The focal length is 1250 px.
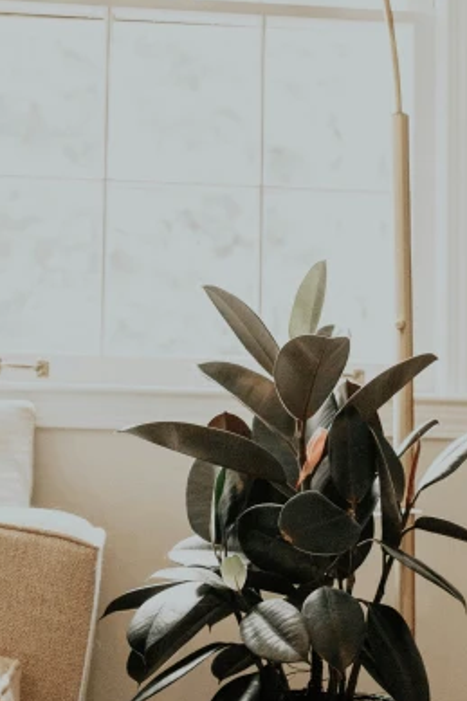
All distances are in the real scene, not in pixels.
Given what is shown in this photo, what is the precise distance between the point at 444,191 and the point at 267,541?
45.8 inches

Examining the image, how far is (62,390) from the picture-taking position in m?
2.42

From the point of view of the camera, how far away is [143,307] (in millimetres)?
2557

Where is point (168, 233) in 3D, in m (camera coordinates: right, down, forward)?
(-0.13, -0.24, 2.58)

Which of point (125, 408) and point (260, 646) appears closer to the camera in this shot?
point (260, 646)

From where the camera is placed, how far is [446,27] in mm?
2580

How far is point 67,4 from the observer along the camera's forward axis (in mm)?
2589

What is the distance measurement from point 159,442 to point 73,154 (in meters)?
1.13

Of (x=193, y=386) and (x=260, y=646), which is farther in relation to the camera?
(x=193, y=386)

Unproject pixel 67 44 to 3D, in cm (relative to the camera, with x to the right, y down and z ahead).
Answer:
(-34, -63, 261)

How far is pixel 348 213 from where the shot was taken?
262 centimetres

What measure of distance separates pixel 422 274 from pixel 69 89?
83cm

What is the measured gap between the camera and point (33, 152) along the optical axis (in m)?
2.58

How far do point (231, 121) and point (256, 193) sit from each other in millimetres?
160

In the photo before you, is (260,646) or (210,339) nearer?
(260,646)

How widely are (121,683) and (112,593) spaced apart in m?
0.17

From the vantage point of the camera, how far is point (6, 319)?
2.54m

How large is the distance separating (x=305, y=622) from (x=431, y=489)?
0.95 meters

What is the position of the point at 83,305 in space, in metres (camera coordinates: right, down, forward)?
(-0.30, -0.09, 2.55)

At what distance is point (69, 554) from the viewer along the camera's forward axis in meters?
1.40

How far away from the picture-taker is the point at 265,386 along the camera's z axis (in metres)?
1.66
